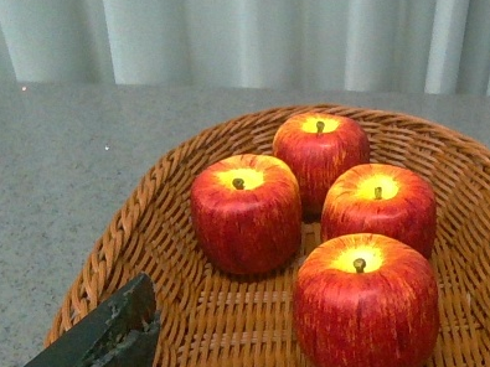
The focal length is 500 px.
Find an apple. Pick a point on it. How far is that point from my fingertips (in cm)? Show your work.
Where the fingertips would meet: pixel (352, 281), depth ≈ 10.2 cm
Apple: pixel (366, 306), depth ≈ 21.2 cm
Forward = object depth - fingertip depth = 21.2 - 10.2 = 11.0 cm
Right of the fingertips ≈ 1.6 cm
Down from the fingertips ≈ 3.4 cm
Total distance = √(forward² + right² + down²) = √(11.0² + 1.6² + 3.4²) = 11.6 cm
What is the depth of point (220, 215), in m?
0.28
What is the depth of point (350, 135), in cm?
34.0
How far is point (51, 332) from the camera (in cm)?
20.2
